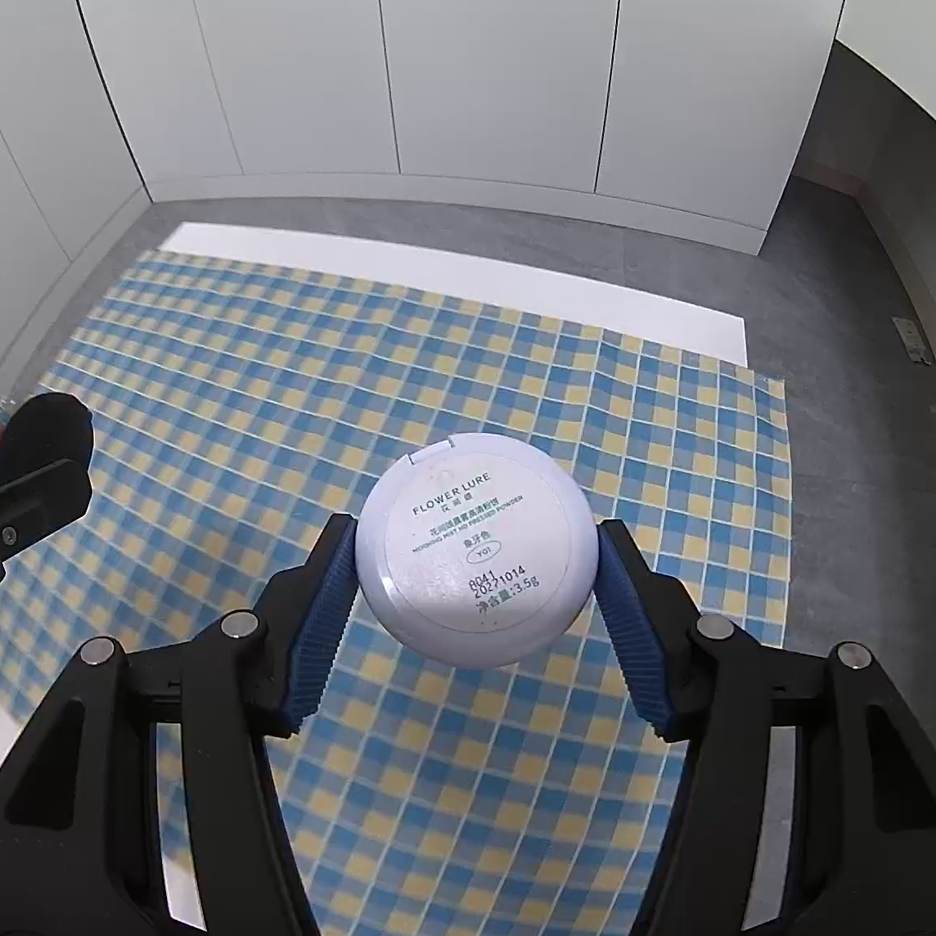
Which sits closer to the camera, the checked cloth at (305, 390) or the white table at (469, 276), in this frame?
The checked cloth

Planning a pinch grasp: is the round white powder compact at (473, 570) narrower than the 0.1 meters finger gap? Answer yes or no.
Yes

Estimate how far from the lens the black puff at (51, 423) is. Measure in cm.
Approximately 11.9 centimeters

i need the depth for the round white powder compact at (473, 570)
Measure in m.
Approximately 0.103 meters

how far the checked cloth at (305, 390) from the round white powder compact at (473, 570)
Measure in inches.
Approximately 9.8 inches

